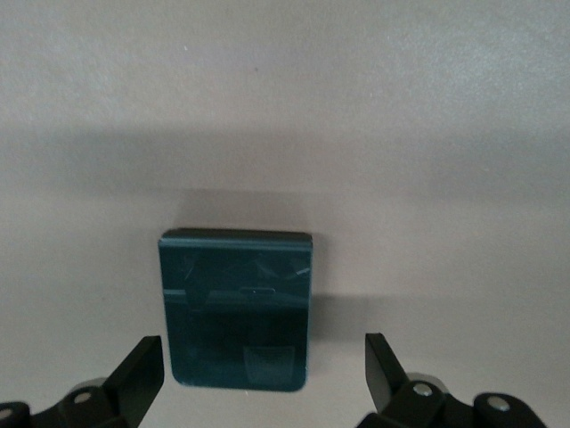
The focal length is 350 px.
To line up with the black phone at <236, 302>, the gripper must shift left.
